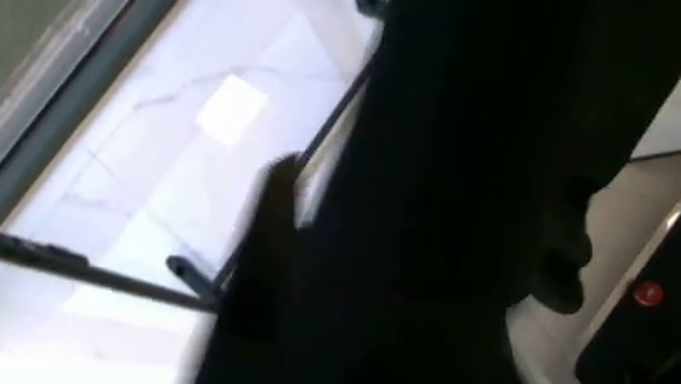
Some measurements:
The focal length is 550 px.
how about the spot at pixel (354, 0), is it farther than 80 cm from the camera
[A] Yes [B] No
A
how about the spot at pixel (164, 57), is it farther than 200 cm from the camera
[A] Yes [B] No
B
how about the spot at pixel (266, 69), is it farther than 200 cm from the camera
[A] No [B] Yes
A
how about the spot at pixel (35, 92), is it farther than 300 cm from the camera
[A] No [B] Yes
A
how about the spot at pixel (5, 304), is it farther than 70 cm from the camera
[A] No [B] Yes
B
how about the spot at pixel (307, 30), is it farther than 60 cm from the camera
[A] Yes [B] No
A
